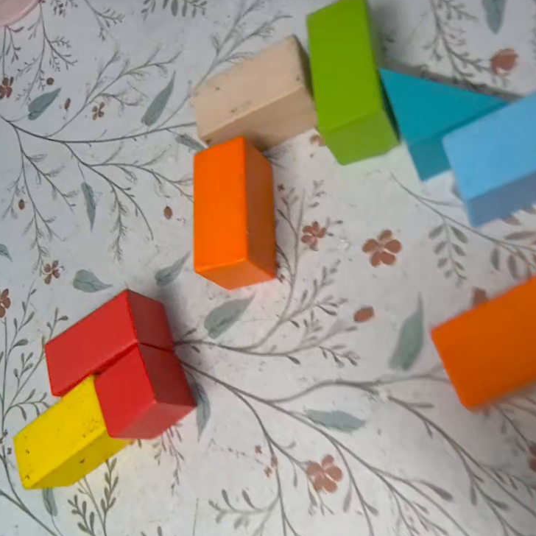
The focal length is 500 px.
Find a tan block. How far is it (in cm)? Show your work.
Location: (256, 101)
Opposite edges: (196, 129), (307, 79)
Size in the image = sqrt((307 - 196)**2 + (129 - 79)**2) = 122 px
Actual size ~ 6.0 cm
Depth = focal length * actual size / size in the image = 500 * 6.0 / 122 = 24.6 cm
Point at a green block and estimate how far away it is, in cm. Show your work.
Location: (344, 46)
Opposite edges: (313, 85), (378, 72)
Size in the image = sqrt((378 - 313)**2 + (85 - 72)**2) = 66 px
Actual size ~ 2.9 cm
Depth = focal length * actual size / size in the image = 500 * 2.9 / 66 = 22.0 cm
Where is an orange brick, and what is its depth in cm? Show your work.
Location: (236, 258)
Opposite edges: (194, 213), (274, 213)
Size in the image = 274 - 194 = 80 px
Actual size ~ 3.8 cm
Depth = focal length * actual size / size in the image = 500 * 3.8 / 80 = 23.8 cm
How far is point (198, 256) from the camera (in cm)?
22.8
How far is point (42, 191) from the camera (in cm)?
32.9
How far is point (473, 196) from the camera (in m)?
0.185
